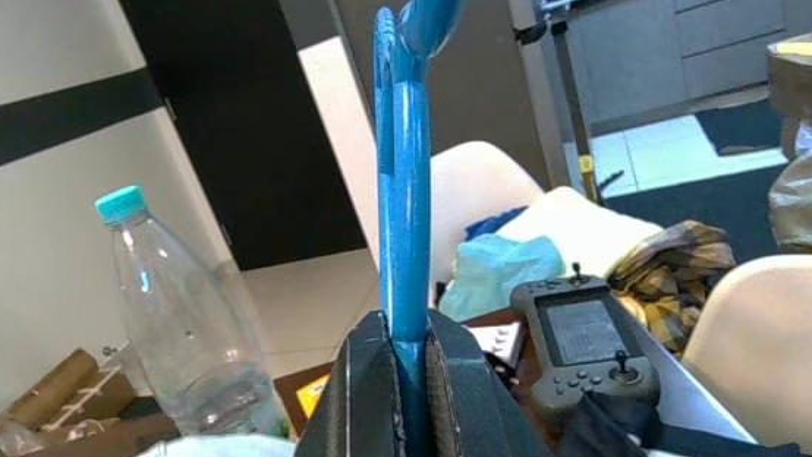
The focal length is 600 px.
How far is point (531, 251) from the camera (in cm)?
102.3
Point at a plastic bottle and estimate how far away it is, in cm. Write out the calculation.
Location: (197, 347)
Edge pixels: (132, 342), (230, 299)
Apparent span = sqrt((230 - 132)^2 + (342 - 299)^2) = 107 px
Real span: about 7.1 cm
Distance from the camera = focal length * real span / apparent span = 600 * 7.1 / 107 = 39.8 cm
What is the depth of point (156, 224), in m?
0.399
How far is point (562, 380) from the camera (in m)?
0.456
